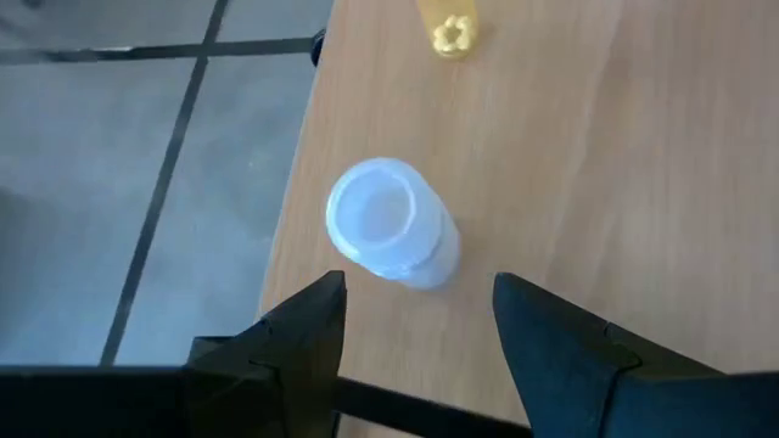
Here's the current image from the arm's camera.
1. Determine whether the small white-capped bottle near (391, 224) is within 4cm of the end-effector fingertips.
yes
2. For alignment with the yellow bottle near (455, 24), is a rightward move of the end effector required?
yes
3. Give me the depth of the yellow bottle near (455, 24). Report lengths in cm. No need to be exact.
~17cm
